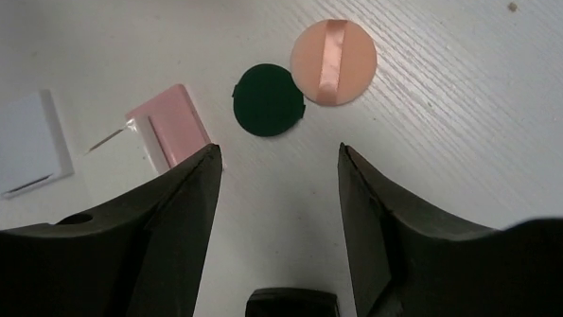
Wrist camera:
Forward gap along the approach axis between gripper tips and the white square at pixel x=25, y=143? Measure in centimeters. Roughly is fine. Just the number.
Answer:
9
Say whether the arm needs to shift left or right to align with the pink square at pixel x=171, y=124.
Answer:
left
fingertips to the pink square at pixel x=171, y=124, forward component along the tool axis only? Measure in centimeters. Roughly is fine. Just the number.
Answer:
9
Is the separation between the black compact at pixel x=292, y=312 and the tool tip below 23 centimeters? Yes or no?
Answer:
Yes.
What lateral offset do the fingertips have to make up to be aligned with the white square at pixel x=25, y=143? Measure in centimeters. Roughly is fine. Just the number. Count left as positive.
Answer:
22
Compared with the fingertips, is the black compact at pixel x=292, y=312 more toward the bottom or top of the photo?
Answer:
Bottom.
